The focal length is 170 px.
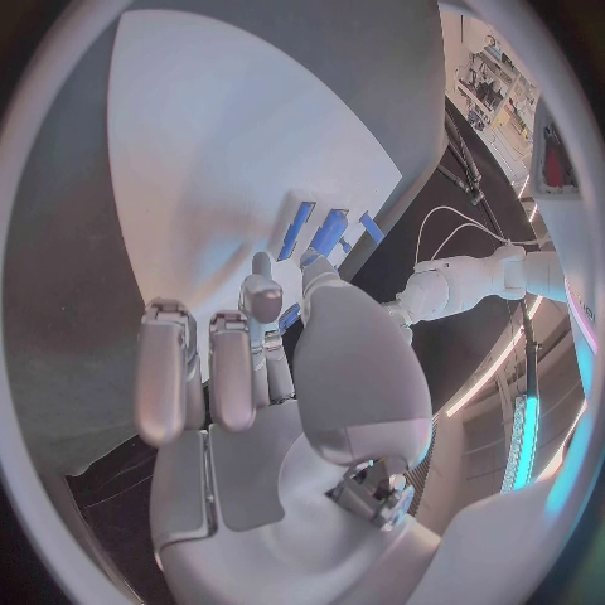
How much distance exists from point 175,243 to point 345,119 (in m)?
0.137

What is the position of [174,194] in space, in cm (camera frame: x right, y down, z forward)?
(-6.0, -4.2, 6.5)

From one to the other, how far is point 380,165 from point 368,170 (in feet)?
0.093

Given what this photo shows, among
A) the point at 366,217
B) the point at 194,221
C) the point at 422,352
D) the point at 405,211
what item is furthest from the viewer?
the point at 422,352

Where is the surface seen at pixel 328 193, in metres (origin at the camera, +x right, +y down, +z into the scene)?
(0.032, -0.086, 0.154)

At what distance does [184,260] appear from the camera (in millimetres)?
96

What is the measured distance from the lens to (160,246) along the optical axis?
0.251 feet

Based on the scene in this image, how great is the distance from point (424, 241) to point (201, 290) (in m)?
0.792

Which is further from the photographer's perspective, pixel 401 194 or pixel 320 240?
pixel 401 194

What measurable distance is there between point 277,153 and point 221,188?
0.126 feet

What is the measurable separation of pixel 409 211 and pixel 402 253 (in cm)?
15.6

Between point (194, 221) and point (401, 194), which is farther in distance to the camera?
point (401, 194)

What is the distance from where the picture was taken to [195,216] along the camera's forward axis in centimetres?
8.2

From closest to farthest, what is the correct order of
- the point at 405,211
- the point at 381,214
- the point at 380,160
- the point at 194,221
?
the point at 194,221 → the point at 380,160 → the point at 381,214 → the point at 405,211

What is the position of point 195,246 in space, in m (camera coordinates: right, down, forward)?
(-0.064, -0.029, 0.096)

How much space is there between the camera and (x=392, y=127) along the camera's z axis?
0.439ft

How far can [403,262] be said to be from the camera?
0.684 m

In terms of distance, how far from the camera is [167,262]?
3.40 inches

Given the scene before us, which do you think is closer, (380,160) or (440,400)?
(380,160)

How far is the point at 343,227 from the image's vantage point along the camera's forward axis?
0.157m

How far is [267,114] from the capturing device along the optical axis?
0.066 m

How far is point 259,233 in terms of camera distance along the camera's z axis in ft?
0.434

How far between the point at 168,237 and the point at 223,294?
0.081m
